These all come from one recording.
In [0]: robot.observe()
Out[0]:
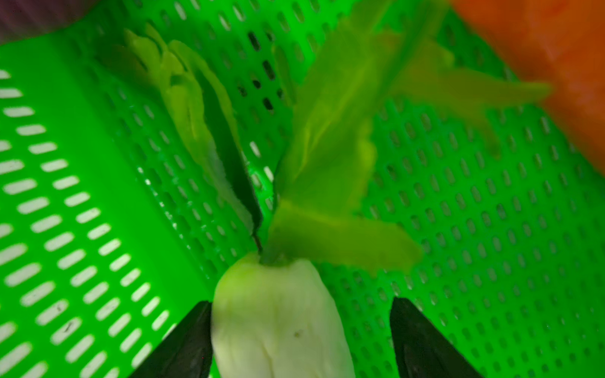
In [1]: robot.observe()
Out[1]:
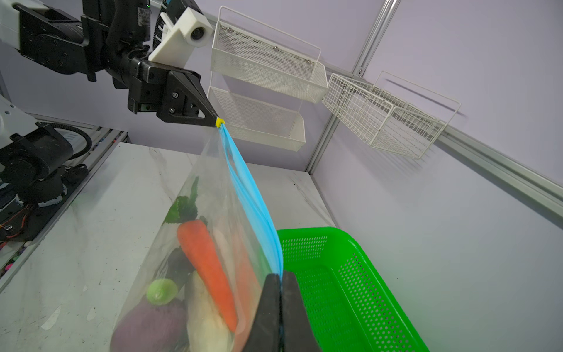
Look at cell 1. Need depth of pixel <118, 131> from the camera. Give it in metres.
0.673
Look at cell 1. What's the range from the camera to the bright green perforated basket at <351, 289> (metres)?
0.472
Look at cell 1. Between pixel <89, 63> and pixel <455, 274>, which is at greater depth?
pixel <455, 274>
